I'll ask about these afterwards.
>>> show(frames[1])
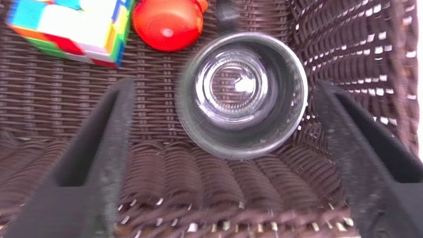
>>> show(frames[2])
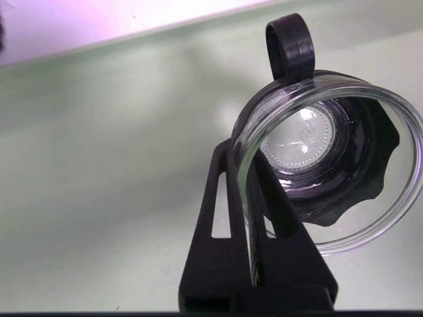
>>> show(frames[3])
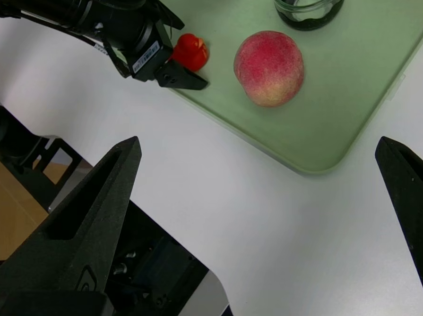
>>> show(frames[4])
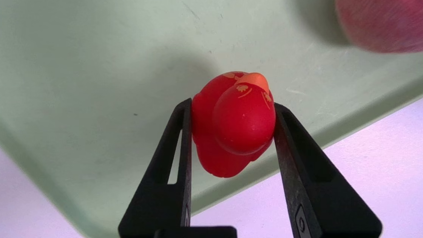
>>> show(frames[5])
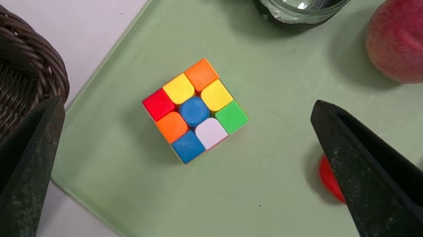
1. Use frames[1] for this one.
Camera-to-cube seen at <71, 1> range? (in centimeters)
18 cm
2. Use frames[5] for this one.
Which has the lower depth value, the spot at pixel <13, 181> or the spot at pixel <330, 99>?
The spot at pixel <13, 181>
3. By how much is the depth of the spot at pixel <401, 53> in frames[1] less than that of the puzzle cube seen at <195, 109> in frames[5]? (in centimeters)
6 cm
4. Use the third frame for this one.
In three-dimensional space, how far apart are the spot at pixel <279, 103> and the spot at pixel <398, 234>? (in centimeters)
17 cm
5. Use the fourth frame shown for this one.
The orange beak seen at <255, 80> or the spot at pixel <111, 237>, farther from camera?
The spot at pixel <111, 237>
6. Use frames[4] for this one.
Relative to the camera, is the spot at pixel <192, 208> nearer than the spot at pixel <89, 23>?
Nope
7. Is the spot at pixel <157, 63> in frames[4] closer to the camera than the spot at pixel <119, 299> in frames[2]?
Yep
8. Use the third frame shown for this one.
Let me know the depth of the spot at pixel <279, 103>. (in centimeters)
32 cm
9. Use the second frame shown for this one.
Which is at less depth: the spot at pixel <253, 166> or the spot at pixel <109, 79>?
The spot at pixel <253, 166>
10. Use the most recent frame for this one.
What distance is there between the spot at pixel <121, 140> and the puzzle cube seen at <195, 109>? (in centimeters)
9 cm
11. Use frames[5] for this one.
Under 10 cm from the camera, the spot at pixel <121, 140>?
Nope
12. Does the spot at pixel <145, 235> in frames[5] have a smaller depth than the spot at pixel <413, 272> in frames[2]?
Nope
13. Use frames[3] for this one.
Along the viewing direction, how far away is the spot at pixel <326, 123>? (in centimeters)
32 cm
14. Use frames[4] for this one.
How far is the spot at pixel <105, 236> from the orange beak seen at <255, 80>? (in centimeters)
17 cm
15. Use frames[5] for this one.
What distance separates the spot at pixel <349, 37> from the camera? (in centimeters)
30 cm
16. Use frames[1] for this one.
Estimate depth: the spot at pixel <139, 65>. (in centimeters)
25 cm
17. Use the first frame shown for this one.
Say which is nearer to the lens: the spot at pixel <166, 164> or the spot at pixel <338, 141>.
The spot at pixel <338, 141>
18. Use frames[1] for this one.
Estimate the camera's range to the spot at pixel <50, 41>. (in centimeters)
20 cm
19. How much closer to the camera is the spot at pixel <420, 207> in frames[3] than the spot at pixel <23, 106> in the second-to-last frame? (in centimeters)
8 cm
